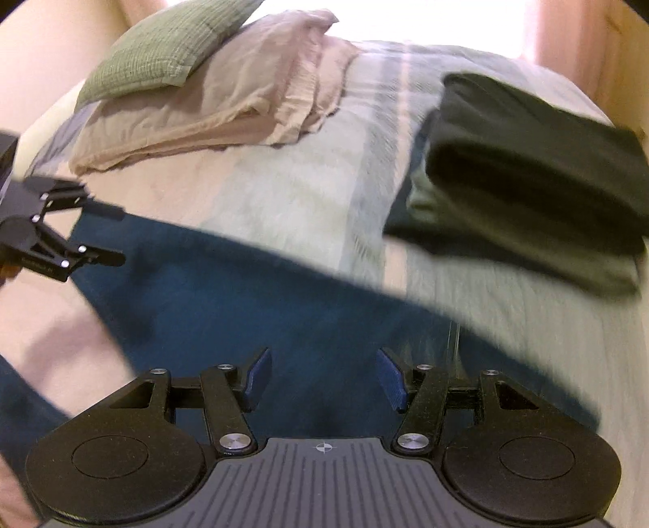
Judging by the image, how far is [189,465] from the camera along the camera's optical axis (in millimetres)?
48

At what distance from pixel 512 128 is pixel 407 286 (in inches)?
8.96

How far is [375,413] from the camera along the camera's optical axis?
249 mm

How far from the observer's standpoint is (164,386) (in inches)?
3.11

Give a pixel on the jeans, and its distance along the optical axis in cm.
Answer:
(227,301), 34.4 cm

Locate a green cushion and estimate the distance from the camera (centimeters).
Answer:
(166,49), 43.1 centimeters

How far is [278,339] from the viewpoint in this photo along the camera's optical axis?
304mm

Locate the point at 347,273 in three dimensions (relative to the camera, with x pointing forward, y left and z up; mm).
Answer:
(339, -30, 11)

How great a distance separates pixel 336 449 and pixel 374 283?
0.905 ft

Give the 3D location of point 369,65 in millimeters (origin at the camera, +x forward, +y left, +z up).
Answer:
(679, -133, 598)

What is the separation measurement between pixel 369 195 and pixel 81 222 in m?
0.634

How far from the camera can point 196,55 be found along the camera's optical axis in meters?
0.481

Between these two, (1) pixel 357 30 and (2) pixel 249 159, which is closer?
(2) pixel 249 159

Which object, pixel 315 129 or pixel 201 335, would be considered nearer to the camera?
pixel 201 335

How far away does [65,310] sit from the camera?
400mm

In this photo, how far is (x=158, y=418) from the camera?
0.062 metres

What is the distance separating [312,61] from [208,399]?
0.767m

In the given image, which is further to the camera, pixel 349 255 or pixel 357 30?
pixel 357 30

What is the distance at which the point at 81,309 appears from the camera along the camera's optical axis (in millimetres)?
391
